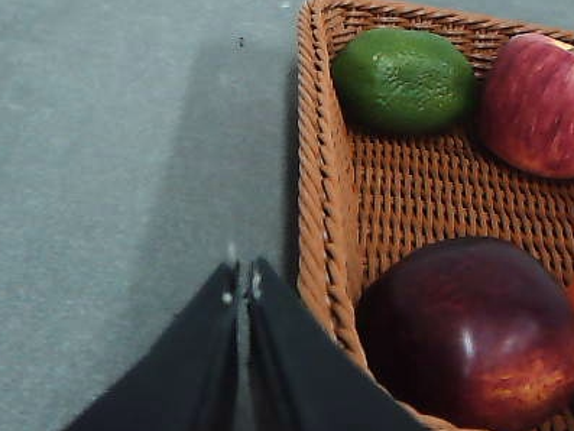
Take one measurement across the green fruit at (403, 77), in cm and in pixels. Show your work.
Real span ≈ 5.5 cm
Edge pixels: (403, 29), (403, 132)
Apparent span = 132 − 29 = 103 px
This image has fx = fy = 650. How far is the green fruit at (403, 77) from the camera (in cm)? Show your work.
Distance = focal length × real span ÷ apparent span = 650 × 5.5 ÷ 103 = 34.7 cm
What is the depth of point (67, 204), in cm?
30.3
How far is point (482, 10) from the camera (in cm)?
59.8
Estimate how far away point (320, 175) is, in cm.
24.2
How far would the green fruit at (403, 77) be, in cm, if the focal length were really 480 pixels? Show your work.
Distance = focal length × real span ÷ apparent span = 480 × 5.5 ÷ 103 = 25.6 cm
